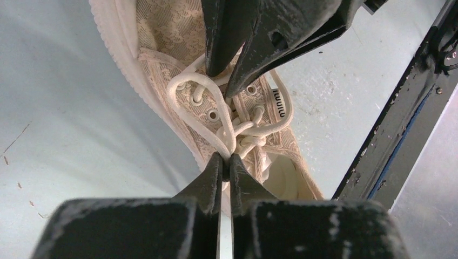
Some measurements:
Which side should I shove the thin dark scratch at (4, 154) from, right or left, so it slides out of the frame across the more distant side edge? Left
Someone directly behind the camera, looking where it looks, wants to face the thin dark scratch at (4, 154). Should they turn left or right? Left
Which side of the gripper, from the camera's view, would a correct description put the shoe at (152, 29) on, left or right? Left
